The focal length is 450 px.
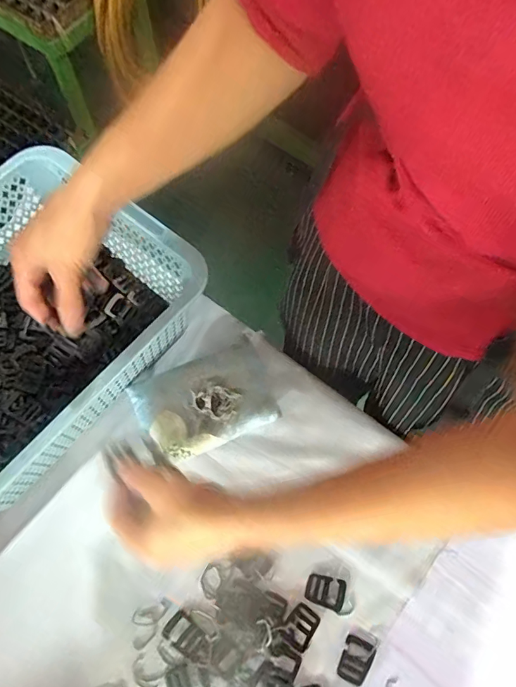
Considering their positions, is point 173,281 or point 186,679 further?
point 173,281

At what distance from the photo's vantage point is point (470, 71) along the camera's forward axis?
0.689ft

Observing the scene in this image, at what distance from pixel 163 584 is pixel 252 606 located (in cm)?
10.2

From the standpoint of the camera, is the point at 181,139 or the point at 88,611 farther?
the point at 88,611

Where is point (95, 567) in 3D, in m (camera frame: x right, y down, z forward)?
(-0.183, 0.254, 0.486)

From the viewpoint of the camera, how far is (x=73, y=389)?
55.6 cm

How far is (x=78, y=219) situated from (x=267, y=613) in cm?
42.5

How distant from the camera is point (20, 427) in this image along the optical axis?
20.59 inches

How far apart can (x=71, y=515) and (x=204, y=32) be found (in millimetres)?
486

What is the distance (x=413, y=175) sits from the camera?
0.943 feet

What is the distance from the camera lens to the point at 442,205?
11.65 inches

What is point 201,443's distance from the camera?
0.518 metres

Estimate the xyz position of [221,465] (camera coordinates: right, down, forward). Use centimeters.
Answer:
(-4.4, 15.0, 53.8)

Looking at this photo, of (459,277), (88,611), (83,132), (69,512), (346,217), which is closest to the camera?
(459,277)

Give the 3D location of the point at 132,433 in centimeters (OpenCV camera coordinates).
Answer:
(-15.8, 11.6, 56.1)

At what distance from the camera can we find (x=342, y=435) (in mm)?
543

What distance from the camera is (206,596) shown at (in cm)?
46.9

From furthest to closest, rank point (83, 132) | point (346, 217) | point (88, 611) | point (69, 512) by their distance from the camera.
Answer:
point (83, 132) > point (69, 512) > point (88, 611) > point (346, 217)

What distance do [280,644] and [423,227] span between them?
0.427 meters

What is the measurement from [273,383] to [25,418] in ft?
0.984

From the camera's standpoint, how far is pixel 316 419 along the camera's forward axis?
21.81 inches

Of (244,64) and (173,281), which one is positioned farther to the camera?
(173,281)

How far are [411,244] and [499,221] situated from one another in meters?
0.105
